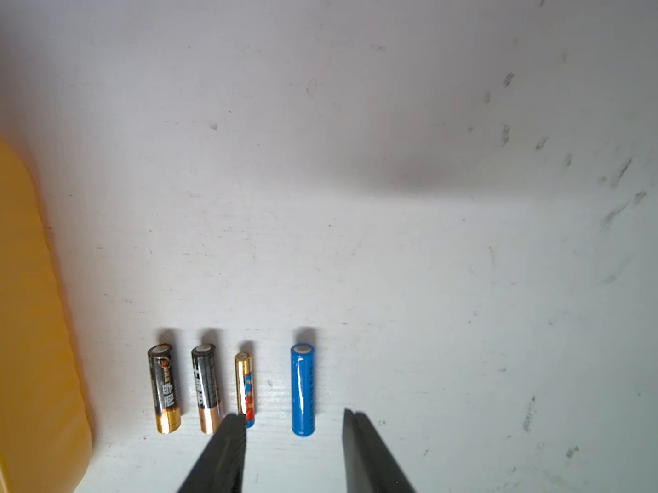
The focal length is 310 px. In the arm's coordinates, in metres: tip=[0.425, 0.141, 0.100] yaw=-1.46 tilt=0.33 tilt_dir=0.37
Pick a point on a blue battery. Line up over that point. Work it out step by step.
Blue battery: at (301, 351)
Spot straight below the gripper: (303, 324)
Error right in the image: about -0.001 m
Error up in the image: about -0.011 m
Image right, in the arm's axes = (cos(yaw), sin(yaw)) = (cos(-1.46), sin(-1.46)) = (0.111, -0.994)
Image up, in the arm's axes = (-sin(yaw), cos(yaw)) = (0.994, 0.111)
Move = error right * image right + error up * image up = -0.001 * (0.111, -0.994) + (-0.011) * (0.994, 0.111) = (-0.011, 0.000) m
Goal = tip + move = (0.425, 0.141) + (-0.011, 0.000) = (0.414, 0.141) m
Length of the move = sqrt((-0.011)^2 + 0.000^2) = 0.011 m
Lined up already (within 0.02 m)? 0.011 < 0.02, so yes
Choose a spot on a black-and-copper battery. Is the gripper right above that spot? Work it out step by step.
Black-and-copper battery: at (166, 401)
Spot straight below the gripper: (303, 324)
Error right in the image: about -0.080 m
Error up in the image: about -0.043 m
Image right, in the arm's axes = (cos(yaw), sin(yaw)) = (cos(-1.46), sin(-1.46)) = (0.111, -0.994)
Image up, in the arm's axes = (-sin(yaw), cos(yaw)) = (0.994, 0.111)
Move = error right * image right + error up * image up = -0.080 * (0.111, -0.994) + (-0.043) * (0.994, 0.111) = (-0.052, 0.075) m
Goal = tip + move = (0.425, 0.141) + (-0.052, 0.075) = (0.373, 0.216) m
Length of the move = sqrt((-0.052)^2 + 0.075^2) = 0.091 m
Lined up (within 0.02 m)? 0.091 >= 0.02, so no
